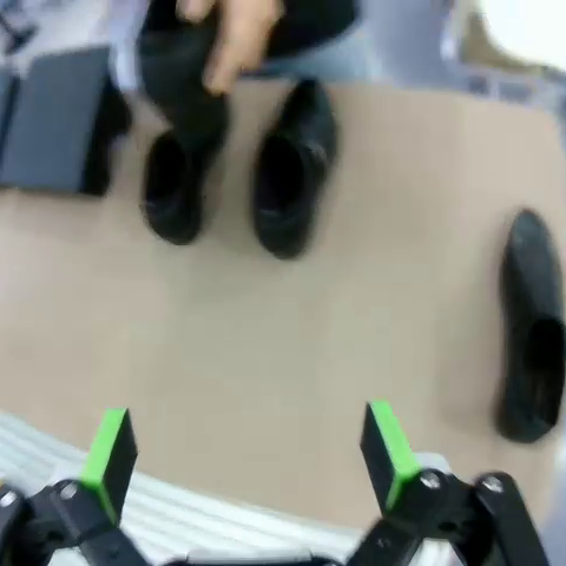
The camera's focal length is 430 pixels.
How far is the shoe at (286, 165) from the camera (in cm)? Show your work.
Physical span ≈ 8.4 cm
Edges: (258, 157), (325, 178)
Span in the image = √((325 - 258)² + (178 - 157)²) = 70 px
Depth = focal length × physical span / span in the image = 430 × 8.4 / 70 = 51.6 cm
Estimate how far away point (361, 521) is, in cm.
43.4
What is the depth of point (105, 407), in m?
0.56
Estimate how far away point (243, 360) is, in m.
0.52
